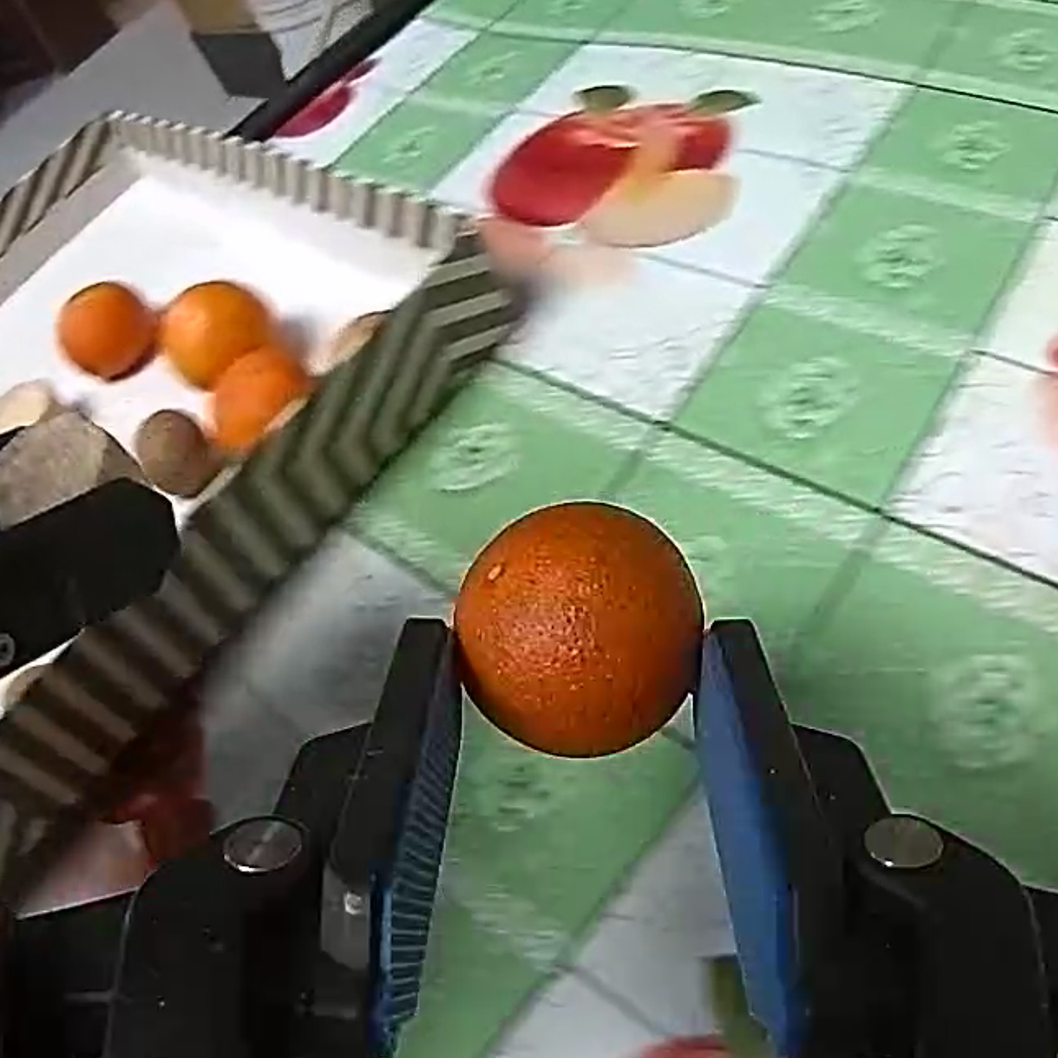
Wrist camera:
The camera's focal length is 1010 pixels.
Measure the width of the orange @ (582, 611) from the image. Answer in inches. Answer in JSON.
Answer:
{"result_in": 1.1}
